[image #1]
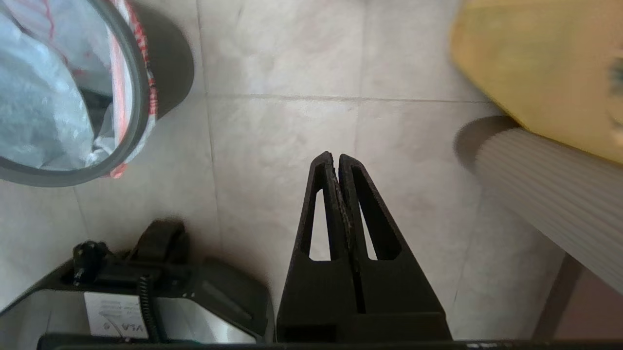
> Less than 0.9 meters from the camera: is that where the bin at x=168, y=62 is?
yes
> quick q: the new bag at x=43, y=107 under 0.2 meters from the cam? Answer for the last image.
no
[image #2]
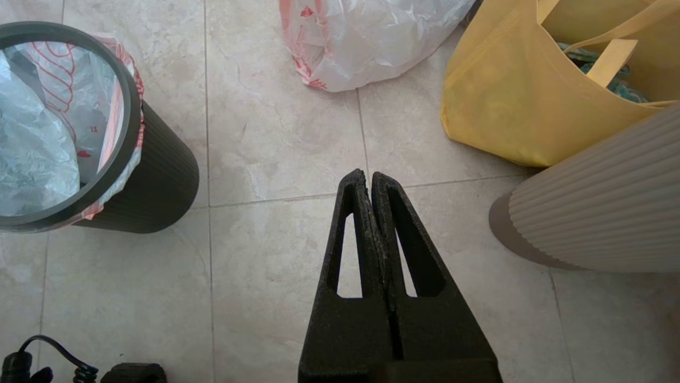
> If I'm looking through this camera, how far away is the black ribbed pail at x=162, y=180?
0.564 meters
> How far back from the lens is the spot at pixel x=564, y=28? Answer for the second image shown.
0.530 meters
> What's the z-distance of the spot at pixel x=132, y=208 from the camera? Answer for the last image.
0.531 meters
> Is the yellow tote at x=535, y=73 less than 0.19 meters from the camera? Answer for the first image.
no
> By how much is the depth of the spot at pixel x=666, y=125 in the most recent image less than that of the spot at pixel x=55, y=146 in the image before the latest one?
0.085 meters
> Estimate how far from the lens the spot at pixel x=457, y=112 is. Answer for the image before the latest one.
0.649 meters
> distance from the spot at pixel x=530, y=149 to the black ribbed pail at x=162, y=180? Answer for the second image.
0.566 meters
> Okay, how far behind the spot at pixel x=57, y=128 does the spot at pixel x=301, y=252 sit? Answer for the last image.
0.174 meters
